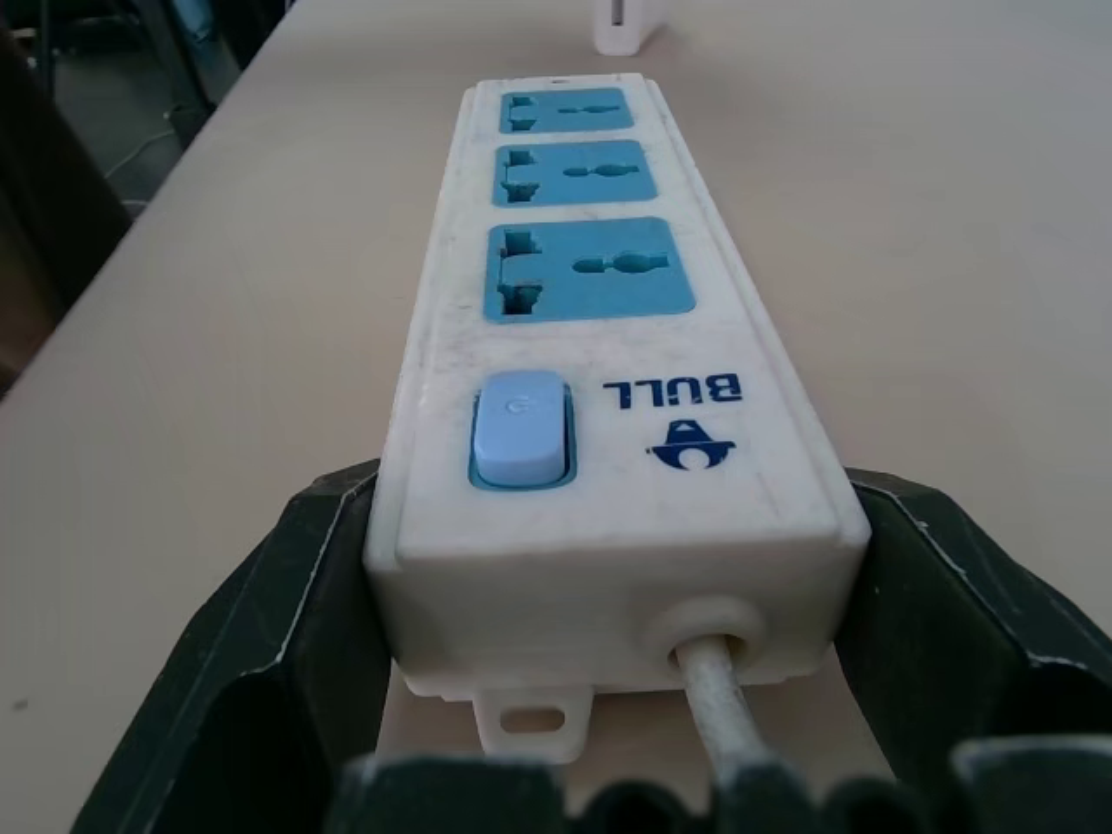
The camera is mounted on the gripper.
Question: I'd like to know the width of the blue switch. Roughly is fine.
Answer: roughly 1cm

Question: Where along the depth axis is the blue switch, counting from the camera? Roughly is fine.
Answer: roughly 8cm

